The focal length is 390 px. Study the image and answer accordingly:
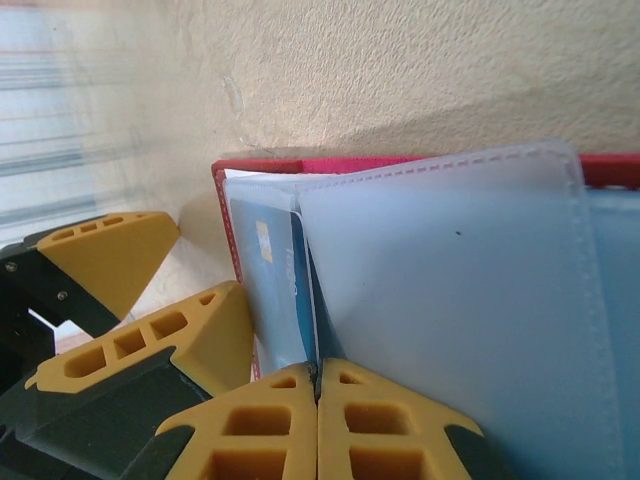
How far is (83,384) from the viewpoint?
0.100m

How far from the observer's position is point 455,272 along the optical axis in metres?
0.060

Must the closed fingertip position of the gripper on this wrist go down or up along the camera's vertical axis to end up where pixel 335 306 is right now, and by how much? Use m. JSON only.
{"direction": "up", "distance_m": 0.018}

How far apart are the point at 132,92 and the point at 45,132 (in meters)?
0.481

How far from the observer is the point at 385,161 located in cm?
7.3

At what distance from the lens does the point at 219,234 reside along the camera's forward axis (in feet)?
0.534

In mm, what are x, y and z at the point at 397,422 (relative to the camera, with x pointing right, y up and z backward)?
(15, -34, -72)

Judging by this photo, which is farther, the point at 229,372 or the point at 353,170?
the point at 229,372

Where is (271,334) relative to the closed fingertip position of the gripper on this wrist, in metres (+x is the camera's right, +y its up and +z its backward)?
(-0.015, 0.004, -0.029)

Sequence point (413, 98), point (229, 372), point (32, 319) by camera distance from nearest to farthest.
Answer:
1. point (413, 98)
2. point (229, 372)
3. point (32, 319)

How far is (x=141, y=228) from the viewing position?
0.208 metres

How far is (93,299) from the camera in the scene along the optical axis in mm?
206

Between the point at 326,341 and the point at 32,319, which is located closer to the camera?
the point at 326,341

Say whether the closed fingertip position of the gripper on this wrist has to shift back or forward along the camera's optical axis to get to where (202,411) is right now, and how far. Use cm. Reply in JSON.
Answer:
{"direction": "back", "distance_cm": 2.6}

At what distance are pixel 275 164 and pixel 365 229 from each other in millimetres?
43

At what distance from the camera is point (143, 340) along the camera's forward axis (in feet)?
0.390

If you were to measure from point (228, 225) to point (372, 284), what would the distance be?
0.261ft

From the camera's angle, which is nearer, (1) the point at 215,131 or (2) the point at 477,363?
(2) the point at 477,363

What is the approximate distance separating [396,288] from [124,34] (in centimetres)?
20.5

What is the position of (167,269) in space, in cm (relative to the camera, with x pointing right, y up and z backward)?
(-10.4, -2.2, -27.2)

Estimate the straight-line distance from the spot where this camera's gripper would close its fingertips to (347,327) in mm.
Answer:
17

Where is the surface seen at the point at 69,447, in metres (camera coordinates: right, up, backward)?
(-0.061, -0.052, -0.096)

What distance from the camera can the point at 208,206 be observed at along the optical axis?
16.5 centimetres

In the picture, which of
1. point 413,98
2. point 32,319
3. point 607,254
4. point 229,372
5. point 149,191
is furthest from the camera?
point 149,191

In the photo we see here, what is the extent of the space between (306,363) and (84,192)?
665mm

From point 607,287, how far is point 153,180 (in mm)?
233

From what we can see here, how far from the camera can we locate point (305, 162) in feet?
0.315
